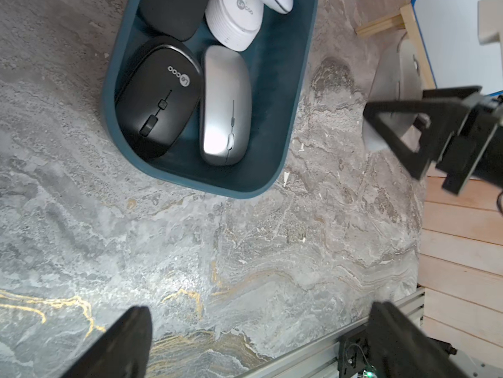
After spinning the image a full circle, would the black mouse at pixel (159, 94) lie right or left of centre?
left
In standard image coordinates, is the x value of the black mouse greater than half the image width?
no
